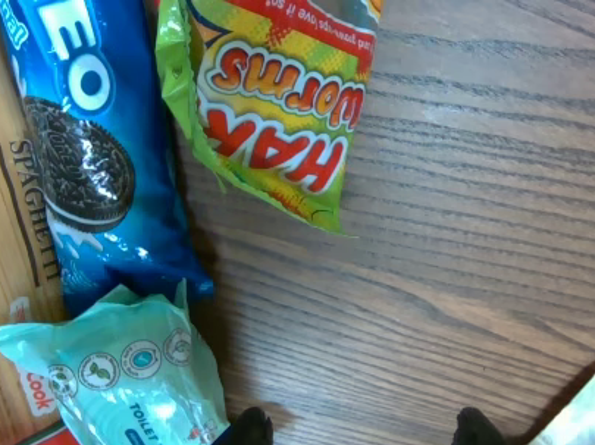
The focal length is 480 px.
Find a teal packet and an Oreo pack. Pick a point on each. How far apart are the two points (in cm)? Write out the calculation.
Teal packet: pixel (127, 362), depth ~ 17.4 cm
Oreo pack: pixel (78, 41), depth ~ 15.1 cm
Offset in the image plane ~ 10.7 cm
Depth offset = 17.4 - 15.1 = 2.3 cm
Distance = sqrt(offset in the image plane**2 + depth offset**2) = sqrt(10.7**2 + 2.3**2) = 10.9 cm
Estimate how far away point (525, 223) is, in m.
0.217
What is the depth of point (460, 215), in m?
0.214
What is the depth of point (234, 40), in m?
0.125
